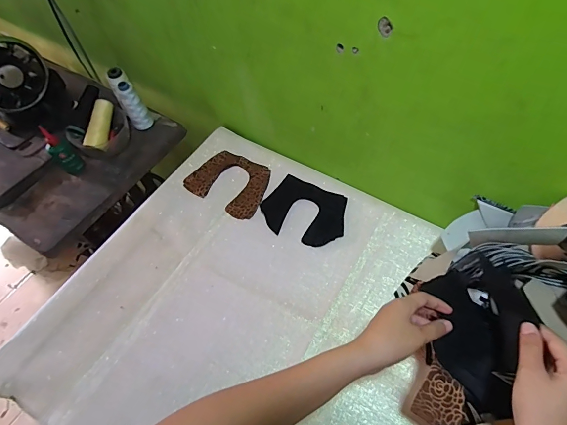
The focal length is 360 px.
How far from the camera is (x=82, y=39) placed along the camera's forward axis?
0.89 meters

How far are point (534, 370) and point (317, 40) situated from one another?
47.7cm

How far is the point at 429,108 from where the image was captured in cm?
49.3

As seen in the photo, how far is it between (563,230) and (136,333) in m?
0.62

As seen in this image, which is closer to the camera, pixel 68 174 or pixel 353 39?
pixel 353 39

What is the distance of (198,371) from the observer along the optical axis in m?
0.57

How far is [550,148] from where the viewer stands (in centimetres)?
42.4

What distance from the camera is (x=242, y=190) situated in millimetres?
744

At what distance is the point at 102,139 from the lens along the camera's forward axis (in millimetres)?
807

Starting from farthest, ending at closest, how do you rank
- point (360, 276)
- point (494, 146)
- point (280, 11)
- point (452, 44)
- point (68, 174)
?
1. point (68, 174)
2. point (360, 276)
3. point (280, 11)
4. point (494, 146)
5. point (452, 44)

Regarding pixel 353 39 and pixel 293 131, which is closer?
pixel 353 39

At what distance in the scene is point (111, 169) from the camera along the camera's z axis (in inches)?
31.67

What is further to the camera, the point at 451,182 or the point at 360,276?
the point at 360,276

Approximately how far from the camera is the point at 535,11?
0.34m

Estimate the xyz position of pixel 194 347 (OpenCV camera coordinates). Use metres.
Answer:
(-0.141, 0.216, 0.592)

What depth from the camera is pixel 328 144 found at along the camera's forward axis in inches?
26.19

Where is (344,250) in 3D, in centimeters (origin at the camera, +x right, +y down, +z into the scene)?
(11.2, 7.0, 65.5)

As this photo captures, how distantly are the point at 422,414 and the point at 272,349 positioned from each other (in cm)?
23.9

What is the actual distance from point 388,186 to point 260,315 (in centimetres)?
32.6

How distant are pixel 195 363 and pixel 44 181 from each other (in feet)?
1.77

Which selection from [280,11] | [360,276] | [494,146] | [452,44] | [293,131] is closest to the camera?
[452,44]

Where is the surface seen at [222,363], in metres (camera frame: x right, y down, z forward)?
(-0.094, 0.236, 0.574)

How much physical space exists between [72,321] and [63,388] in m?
0.10
